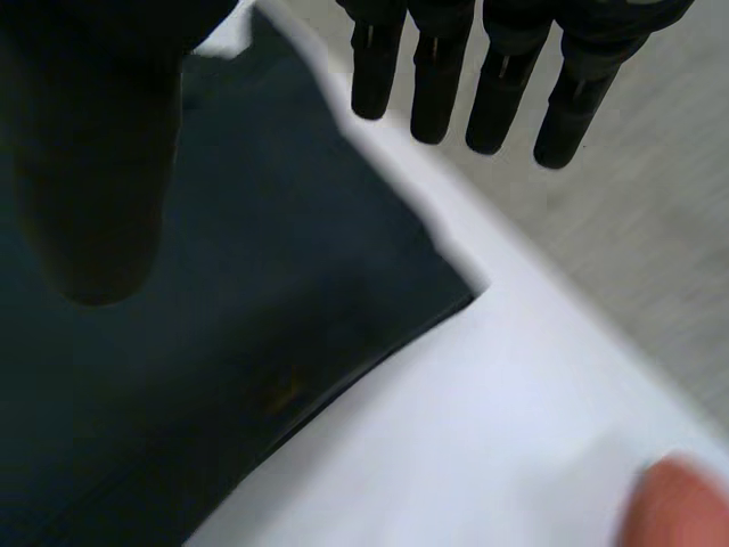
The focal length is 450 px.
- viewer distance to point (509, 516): 12.0 inches
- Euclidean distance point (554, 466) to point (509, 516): 3.1 inches
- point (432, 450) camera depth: 12.2 inches
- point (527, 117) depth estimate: 23.8 inches
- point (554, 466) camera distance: 14.2 inches
